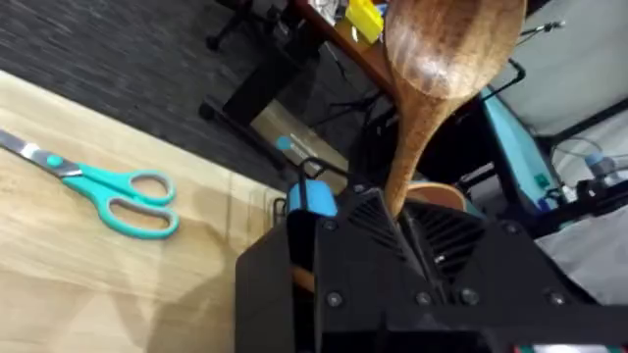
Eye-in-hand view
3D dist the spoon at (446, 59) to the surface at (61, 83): 164 cm
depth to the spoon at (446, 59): 17 cm
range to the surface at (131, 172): 38 cm
